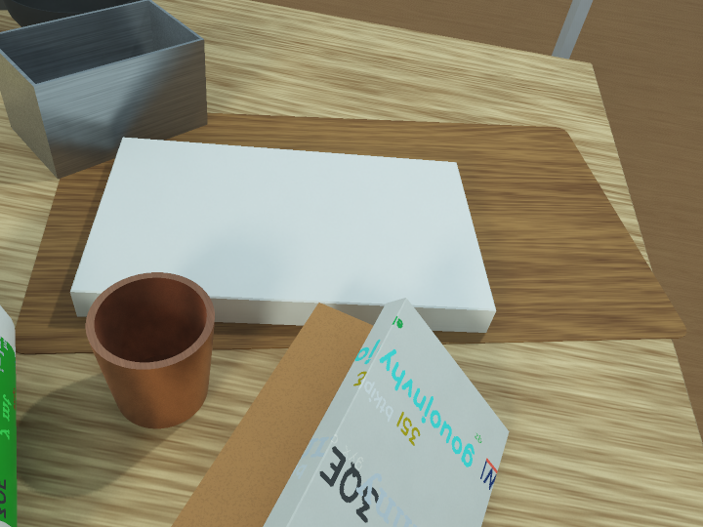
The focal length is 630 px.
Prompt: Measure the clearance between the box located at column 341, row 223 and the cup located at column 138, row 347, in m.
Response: 0.019 metres.

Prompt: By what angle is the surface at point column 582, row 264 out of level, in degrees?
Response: 0 deg.

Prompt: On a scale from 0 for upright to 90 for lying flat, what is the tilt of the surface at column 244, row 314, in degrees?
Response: 0 deg.

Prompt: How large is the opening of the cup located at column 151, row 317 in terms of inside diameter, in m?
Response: 0.047 metres.

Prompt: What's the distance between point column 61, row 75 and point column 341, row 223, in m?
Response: 0.232 metres.

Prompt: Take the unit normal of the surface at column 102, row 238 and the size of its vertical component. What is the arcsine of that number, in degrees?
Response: 90 deg.

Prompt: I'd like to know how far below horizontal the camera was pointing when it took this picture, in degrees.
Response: 46 deg.

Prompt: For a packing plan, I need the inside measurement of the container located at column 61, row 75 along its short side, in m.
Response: 0.065 metres.

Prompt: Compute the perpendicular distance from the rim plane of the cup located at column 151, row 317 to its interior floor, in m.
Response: 0.055 metres.

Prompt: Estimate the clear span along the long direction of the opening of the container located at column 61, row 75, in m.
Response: 0.112 metres.

